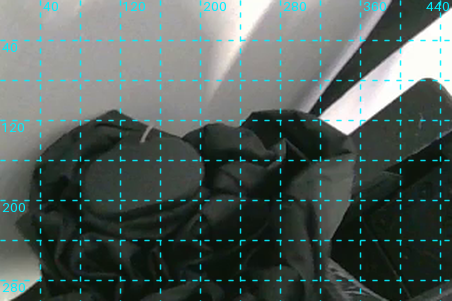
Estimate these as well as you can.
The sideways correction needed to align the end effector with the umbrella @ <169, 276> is 0.4 cm to the left.
